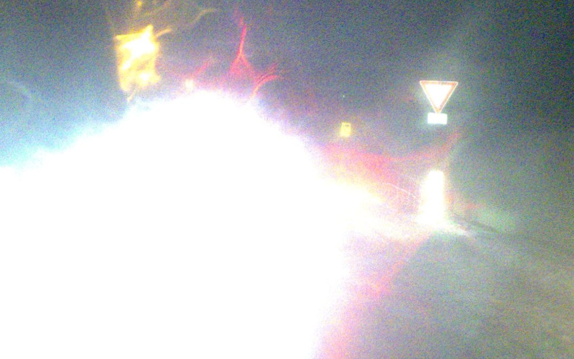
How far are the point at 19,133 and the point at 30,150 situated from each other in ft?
1.49

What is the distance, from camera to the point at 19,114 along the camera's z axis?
4029cm

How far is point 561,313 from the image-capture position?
1848 centimetres

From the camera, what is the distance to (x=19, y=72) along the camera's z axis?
40.3 meters

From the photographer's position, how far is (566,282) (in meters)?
22.5

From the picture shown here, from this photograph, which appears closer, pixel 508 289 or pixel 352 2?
pixel 508 289

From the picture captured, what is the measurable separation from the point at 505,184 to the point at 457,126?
64.4 inches

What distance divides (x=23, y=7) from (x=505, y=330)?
25.8 m

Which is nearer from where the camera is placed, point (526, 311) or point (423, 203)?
point (526, 311)

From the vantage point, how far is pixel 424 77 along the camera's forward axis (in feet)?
132

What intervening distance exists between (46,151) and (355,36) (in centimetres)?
721

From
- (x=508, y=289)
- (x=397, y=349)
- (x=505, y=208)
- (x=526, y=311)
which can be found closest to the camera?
(x=397, y=349)

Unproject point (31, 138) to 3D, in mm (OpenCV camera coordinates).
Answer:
(-5568, -893, 40217)

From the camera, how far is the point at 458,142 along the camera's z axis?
132ft

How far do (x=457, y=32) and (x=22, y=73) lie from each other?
9565 millimetres

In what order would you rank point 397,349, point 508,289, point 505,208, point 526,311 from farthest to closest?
point 505,208
point 508,289
point 526,311
point 397,349

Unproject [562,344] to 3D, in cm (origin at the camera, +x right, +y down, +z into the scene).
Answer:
(223, 132, 1477)

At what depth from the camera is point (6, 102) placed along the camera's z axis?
4018cm

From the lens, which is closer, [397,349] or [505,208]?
[397,349]

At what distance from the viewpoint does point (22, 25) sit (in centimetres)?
4029

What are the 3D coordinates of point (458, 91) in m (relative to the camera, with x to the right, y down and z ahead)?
(3.76, -1.92, 40.23)

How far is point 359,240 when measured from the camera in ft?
82.9

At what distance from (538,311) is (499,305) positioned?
28.3 inches
